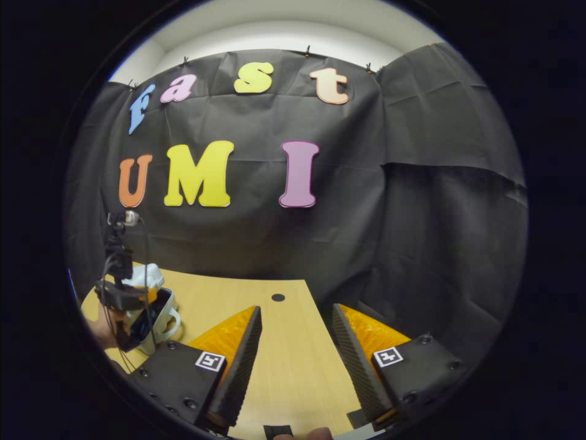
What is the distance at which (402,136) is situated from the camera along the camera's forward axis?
0.735m

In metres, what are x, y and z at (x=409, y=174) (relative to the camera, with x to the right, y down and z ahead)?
(0.535, -0.240, 0.745)

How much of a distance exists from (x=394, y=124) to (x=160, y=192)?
3.921 ft

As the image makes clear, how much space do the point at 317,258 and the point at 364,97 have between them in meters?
0.971

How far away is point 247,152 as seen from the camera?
2.400 feet

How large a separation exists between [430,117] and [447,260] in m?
0.703

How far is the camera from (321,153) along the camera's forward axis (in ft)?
2.538

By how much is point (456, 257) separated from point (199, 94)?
55.24 inches

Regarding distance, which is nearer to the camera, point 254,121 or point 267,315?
point 267,315

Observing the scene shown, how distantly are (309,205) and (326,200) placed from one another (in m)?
0.091

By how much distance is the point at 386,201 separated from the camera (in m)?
0.888

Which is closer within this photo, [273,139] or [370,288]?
[273,139]

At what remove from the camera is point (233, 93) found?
2.265ft

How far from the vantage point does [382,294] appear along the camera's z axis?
888mm

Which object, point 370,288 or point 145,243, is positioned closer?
point 145,243

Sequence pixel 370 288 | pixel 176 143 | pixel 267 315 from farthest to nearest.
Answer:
1. pixel 370 288
2. pixel 176 143
3. pixel 267 315

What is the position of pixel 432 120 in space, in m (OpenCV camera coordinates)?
(0.608, -0.503, 0.562)

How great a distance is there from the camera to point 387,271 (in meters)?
0.870

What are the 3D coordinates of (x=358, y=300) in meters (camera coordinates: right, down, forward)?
(0.390, 0.546, 1.017)

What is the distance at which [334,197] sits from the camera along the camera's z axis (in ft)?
2.750

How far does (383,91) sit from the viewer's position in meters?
0.781

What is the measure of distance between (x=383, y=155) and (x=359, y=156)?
0.150m

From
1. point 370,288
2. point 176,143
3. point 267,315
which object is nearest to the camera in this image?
point 267,315
